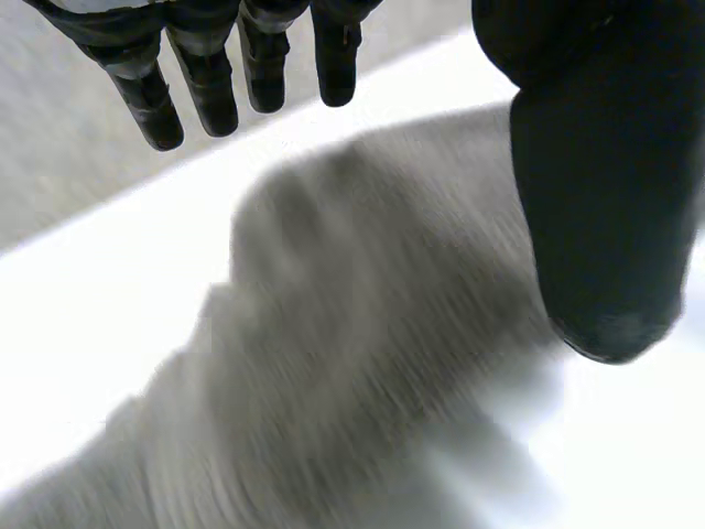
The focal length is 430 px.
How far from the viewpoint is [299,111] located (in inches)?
29.26

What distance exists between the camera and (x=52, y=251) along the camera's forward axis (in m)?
0.536

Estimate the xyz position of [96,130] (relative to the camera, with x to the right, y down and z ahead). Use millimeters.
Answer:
(-386, -207, 644)

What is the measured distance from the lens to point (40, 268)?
503 millimetres

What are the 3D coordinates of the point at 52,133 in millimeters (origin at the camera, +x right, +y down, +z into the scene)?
(-436, -194, 619)

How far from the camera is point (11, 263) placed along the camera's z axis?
21.87 inches

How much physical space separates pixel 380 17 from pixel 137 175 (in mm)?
514

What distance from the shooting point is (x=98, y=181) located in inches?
26.37

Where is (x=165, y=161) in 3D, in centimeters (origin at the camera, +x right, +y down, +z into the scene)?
(-30.7, -17.5, 70.3)

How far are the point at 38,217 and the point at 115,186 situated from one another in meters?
0.117

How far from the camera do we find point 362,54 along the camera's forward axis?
794 millimetres

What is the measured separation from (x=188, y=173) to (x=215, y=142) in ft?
0.366

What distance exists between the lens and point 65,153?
636 millimetres

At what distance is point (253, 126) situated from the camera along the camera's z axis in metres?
0.748

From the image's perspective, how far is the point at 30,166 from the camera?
2.039 feet

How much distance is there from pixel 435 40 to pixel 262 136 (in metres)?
0.421
